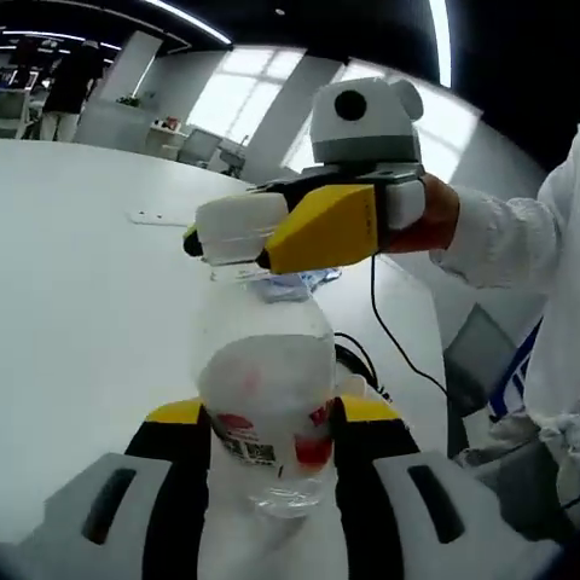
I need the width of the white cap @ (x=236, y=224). 2.6 cm
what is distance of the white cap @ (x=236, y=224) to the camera 8.0 cm
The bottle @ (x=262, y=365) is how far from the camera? 8.3 cm
